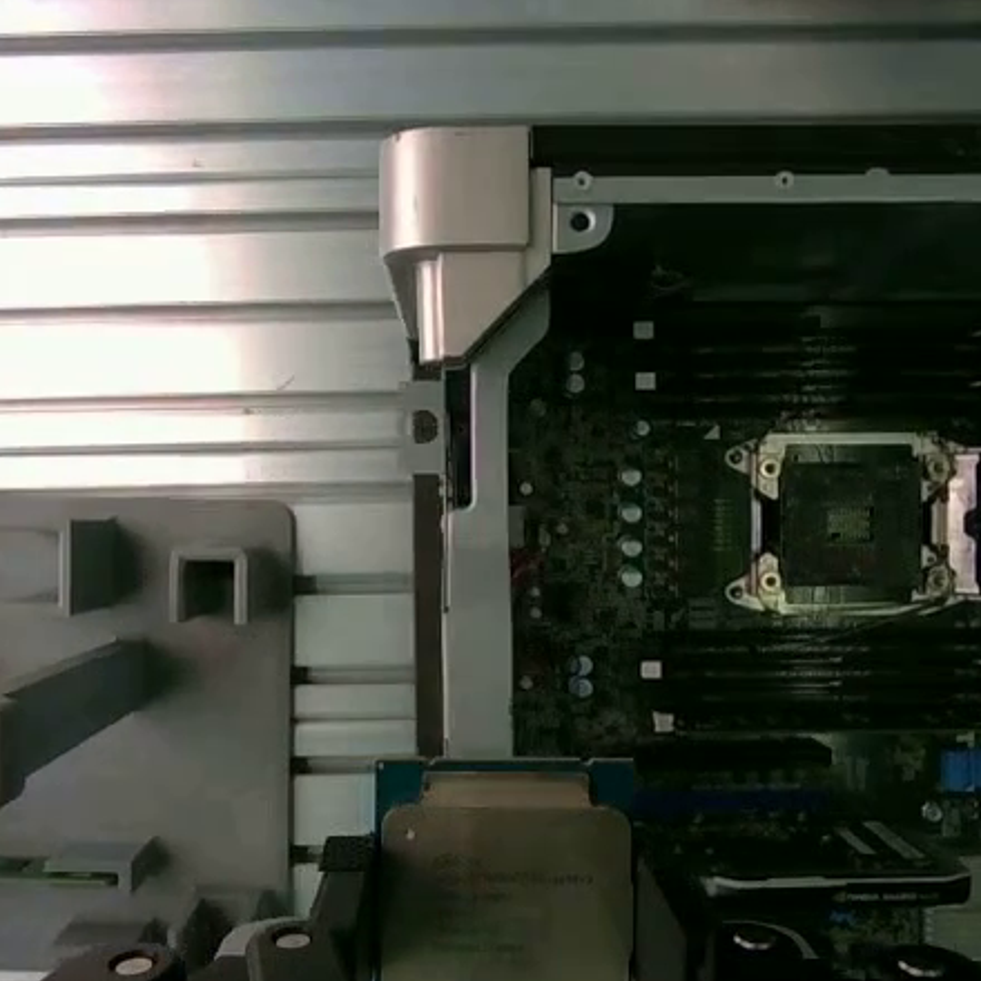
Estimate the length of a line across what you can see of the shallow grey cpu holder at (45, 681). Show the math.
Real size ≈ 20.7 cm
Edge pixels: (22, 496), (31, 969)
Apparent size = sqrt((31 - 22)^2 + (969 - 496)^2) = 473 px
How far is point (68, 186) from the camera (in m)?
0.39
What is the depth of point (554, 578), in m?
0.36
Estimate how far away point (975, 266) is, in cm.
30.0
